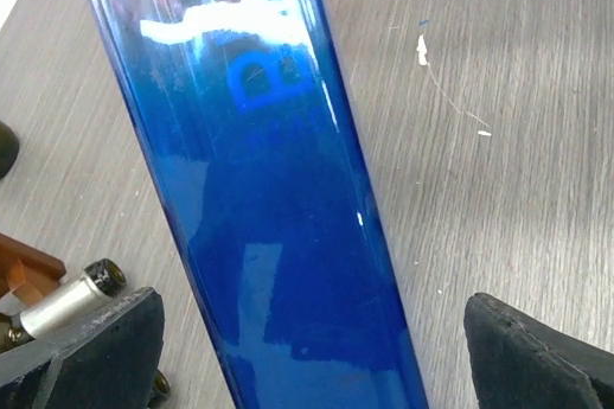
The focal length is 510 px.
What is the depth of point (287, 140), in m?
0.150
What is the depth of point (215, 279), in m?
0.154
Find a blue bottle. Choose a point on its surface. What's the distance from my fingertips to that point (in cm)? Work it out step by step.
Where the fingertips would meet: pixel (312, 303), depth: about 14.9 cm
Blue bottle: pixel (211, 19), depth: about 14.2 cm
Forward = object depth - fingertip depth = 14.2 - 14.9 = -0.7 cm
Right of the fingertips: about -2.8 cm
Down from the fingertips: about -7.9 cm
Distance = sqrt(forward^2 + right^2 + down^2) = sqrt((-0.7)^2 + (-2.8)^2 + (-7.9)^2) = 8.4 cm
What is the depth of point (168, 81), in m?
0.144
